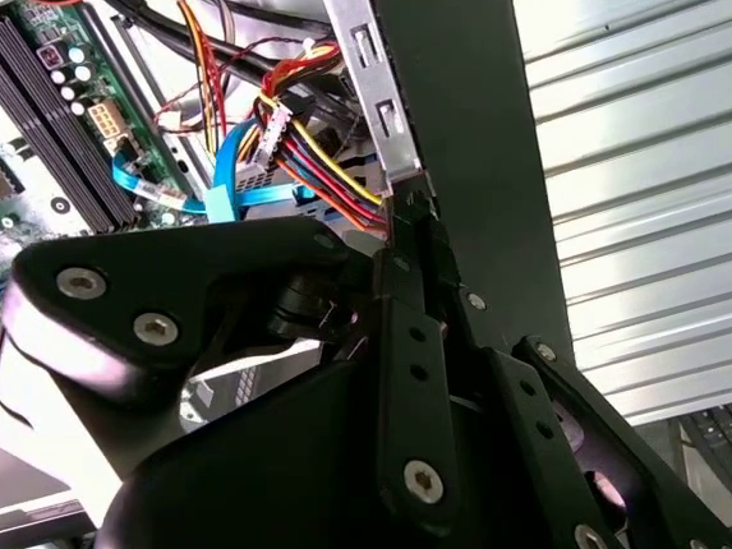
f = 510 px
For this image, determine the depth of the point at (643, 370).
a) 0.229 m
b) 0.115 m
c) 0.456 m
c
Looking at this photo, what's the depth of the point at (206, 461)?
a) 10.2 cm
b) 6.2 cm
b
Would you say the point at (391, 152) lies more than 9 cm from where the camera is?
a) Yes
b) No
a
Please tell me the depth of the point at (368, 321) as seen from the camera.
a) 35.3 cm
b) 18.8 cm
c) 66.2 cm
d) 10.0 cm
d
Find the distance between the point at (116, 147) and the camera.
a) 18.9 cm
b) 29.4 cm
b
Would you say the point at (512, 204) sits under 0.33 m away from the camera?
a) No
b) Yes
b
